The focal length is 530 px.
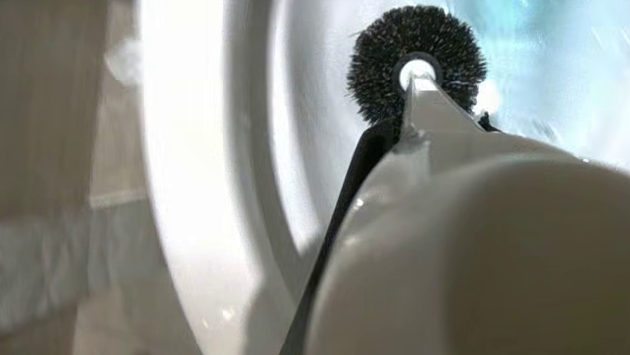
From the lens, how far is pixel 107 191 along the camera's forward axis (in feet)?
2.445

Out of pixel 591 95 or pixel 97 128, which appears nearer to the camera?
pixel 591 95

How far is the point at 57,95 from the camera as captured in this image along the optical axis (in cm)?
67.3

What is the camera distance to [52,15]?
24.95 inches

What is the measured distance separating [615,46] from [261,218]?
0.837ft

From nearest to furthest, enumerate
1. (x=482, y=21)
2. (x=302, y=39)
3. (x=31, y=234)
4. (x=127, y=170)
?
(x=302, y=39) → (x=482, y=21) → (x=31, y=234) → (x=127, y=170)

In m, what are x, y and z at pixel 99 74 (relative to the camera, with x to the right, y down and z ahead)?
(-0.273, -0.134, 0.720)

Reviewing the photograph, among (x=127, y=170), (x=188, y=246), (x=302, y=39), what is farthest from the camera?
(x=127, y=170)

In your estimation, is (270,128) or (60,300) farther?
(60,300)

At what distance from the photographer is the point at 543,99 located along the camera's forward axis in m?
0.352

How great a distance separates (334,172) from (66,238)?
1.279ft

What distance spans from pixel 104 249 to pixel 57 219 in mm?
84

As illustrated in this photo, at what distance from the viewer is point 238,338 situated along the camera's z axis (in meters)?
0.250

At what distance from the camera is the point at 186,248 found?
0.252 m

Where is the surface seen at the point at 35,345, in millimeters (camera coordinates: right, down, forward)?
(-379, 230, 785)

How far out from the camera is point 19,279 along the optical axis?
54.3 centimetres

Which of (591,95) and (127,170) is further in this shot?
(127,170)

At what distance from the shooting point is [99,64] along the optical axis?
71.5cm

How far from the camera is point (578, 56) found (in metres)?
0.342

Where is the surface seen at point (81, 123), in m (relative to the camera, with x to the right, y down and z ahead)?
(-0.295, -0.070, 0.719)

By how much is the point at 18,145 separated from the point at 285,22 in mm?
468

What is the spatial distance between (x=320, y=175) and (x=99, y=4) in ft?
1.704

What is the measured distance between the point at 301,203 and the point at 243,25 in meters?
0.098
